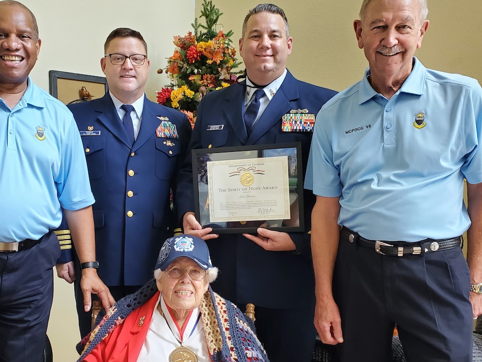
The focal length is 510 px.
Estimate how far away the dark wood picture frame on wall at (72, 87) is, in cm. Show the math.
Opposite edges: (49, 83), (107, 91)
True size ≈ 39.2 cm
Size in pixels = √((107 - 49)² + (91 - 83)²) = 59 px
Distance = focal length × true size / size in pixels = 510 × 39.2 / 59 = 338.8 cm
